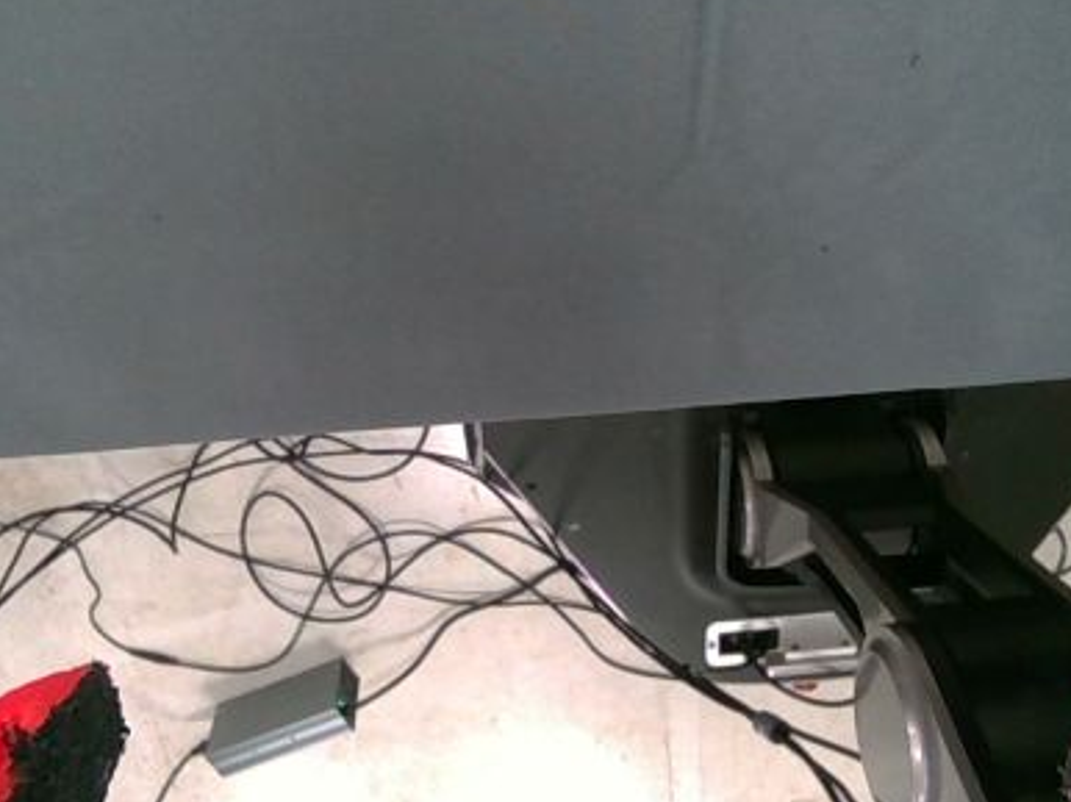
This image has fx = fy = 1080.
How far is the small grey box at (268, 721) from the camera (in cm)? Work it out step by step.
Actual size: about 21.2 cm
Edges: (210, 742), (356, 690)
Size in pixels = sqrt((356 - 210)^2 + (742 - 690)^2) = 155 px
Distance from the camera = focal length * actual size / size in pixels = 1080 * 21.2 / 155 = 147.7 cm
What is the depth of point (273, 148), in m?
0.24
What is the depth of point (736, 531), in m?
0.98
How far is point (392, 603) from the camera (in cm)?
142.6
